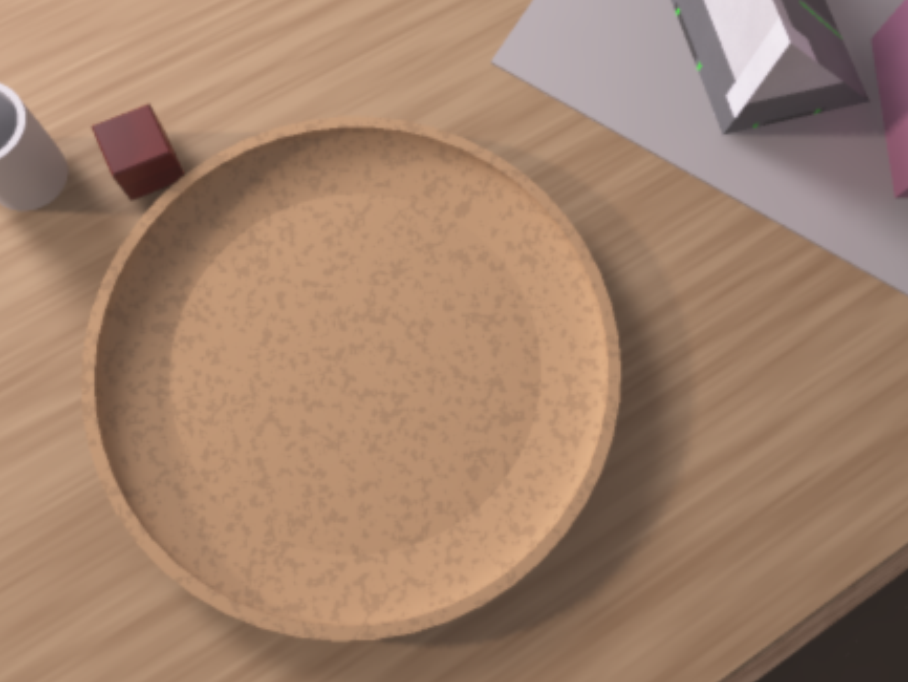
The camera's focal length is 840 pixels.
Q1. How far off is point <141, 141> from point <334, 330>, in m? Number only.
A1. 0.10

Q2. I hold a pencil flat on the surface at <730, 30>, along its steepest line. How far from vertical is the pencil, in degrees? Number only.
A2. 0

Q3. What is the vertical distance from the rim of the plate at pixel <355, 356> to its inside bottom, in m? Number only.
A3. 0.01

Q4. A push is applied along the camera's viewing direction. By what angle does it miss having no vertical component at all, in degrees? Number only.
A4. 75

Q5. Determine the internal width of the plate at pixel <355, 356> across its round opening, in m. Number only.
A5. 0.18

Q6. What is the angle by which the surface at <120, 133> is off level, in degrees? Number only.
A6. 0

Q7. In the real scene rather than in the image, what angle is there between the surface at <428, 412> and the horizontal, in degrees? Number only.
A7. 0

